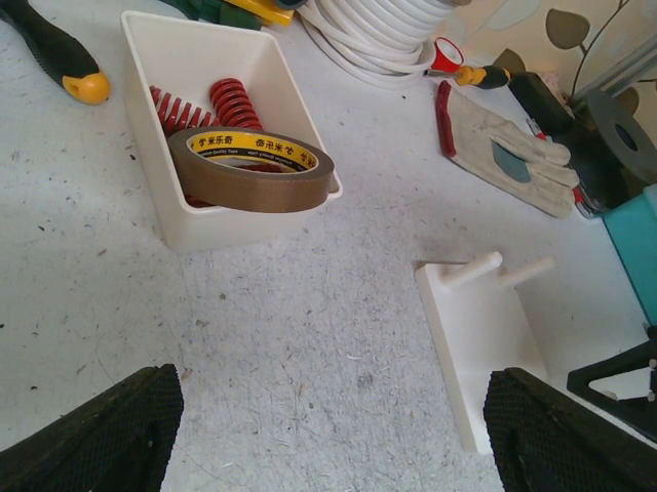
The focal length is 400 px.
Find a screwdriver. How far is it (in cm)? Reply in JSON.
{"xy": [58, 51], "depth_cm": 25.8}
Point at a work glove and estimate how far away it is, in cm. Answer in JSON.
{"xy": [518, 163], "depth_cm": 54.3}
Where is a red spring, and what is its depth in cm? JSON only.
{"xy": [229, 96], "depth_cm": 31.0}
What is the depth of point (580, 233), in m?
0.57
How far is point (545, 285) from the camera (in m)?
0.47
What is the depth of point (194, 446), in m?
0.23
